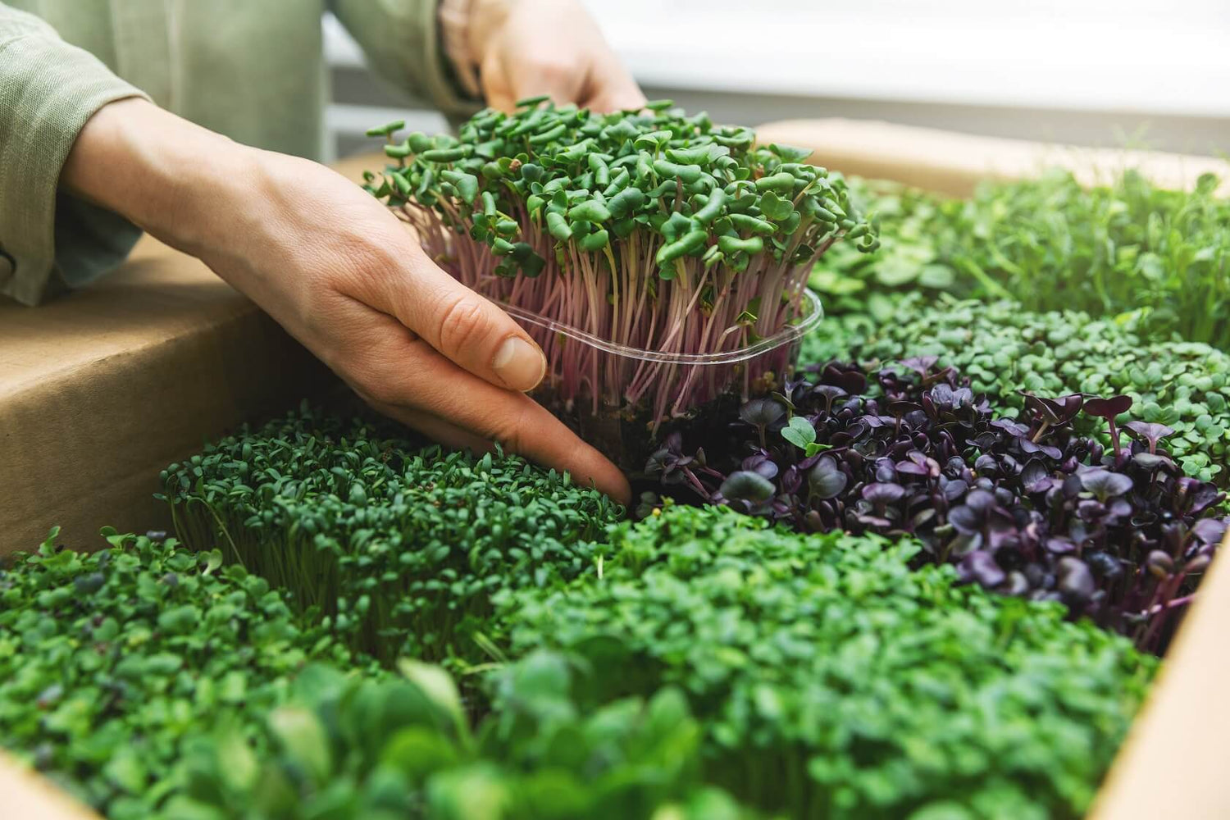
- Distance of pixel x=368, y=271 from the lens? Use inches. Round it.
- 12 in or so.
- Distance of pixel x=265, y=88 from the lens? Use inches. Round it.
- 18 in or so.
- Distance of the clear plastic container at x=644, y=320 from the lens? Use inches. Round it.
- 13 in or so.
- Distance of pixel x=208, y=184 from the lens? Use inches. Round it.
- 13 in or so.
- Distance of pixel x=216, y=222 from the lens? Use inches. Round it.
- 13 in or so.
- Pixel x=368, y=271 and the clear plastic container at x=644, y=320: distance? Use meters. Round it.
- Close to 0.08 m.
